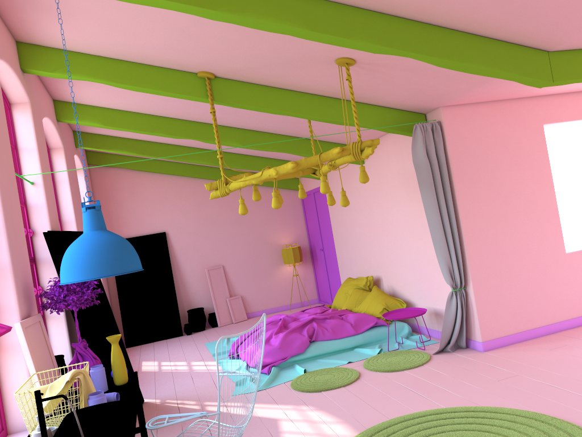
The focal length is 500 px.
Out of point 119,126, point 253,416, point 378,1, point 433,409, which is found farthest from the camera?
point 119,126

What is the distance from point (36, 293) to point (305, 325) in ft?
11.7

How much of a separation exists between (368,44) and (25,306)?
3.27 meters

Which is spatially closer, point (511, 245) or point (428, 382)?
point (428, 382)

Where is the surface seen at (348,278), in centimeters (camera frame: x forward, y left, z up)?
(901, -103, -97)

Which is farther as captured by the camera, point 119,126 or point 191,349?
point 191,349

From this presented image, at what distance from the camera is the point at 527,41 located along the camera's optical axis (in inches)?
165

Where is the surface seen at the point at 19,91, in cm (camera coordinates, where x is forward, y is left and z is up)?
(515, 278, 135)

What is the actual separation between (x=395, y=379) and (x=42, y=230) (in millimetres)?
4088

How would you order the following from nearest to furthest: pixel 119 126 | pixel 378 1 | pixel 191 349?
pixel 378 1
pixel 119 126
pixel 191 349

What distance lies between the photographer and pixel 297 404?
521 cm

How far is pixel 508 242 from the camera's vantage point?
6109mm

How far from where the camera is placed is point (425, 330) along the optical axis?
281 inches

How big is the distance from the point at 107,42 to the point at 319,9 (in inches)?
91.3

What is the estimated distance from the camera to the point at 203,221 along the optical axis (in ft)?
36.5

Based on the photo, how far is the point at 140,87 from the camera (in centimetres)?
537

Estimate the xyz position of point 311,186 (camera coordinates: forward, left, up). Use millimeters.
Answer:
(10952, -438, 824)

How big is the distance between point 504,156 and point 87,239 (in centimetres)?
499

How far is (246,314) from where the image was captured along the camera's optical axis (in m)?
11.2

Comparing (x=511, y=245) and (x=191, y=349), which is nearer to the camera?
(x=511, y=245)

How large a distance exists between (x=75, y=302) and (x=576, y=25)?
173 inches

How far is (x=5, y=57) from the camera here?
450cm

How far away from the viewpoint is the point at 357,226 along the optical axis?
29.2ft
